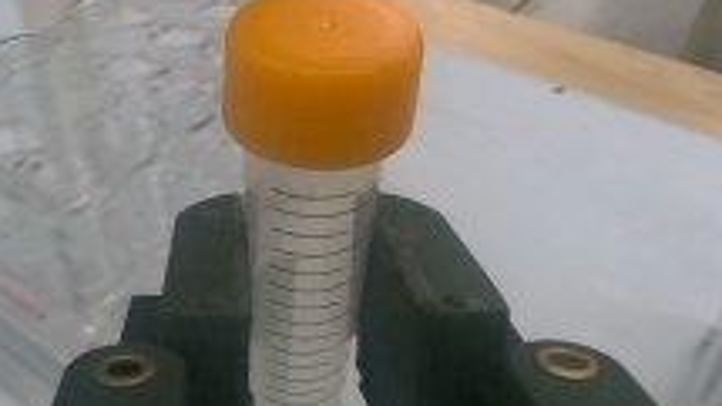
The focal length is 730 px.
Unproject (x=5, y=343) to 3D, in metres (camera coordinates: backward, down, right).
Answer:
(-0.222, 0.046, -0.116)

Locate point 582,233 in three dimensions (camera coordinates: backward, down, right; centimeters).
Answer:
(-29.0, 1.2, 8.2)

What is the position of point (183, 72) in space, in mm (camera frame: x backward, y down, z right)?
(-228, -41, -56)

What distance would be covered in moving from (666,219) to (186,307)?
26.2 cm

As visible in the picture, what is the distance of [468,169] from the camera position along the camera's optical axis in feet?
1.031

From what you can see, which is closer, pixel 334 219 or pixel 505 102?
pixel 334 219

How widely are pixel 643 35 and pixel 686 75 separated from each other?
5.359ft

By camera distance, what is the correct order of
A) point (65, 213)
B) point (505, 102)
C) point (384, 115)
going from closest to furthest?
point (384, 115)
point (65, 213)
point (505, 102)

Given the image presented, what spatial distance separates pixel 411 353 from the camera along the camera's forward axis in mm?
80

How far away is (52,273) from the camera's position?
0.184 metres

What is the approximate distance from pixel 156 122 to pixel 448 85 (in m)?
0.186

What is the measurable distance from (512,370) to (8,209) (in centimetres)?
15.0

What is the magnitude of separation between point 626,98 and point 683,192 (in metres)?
0.105

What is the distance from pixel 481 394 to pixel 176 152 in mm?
144

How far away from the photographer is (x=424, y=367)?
0.256 ft

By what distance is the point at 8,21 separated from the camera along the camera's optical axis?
383 mm

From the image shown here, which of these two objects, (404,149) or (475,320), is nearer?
(475,320)

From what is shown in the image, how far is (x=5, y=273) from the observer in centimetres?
20.6

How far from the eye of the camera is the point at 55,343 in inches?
8.41

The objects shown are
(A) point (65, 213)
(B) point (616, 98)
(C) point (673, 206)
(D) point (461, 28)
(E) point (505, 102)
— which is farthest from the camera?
(D) point (461, 28)

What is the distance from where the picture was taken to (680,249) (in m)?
0.287

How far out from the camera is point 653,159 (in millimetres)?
329

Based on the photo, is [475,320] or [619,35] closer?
[475,320]
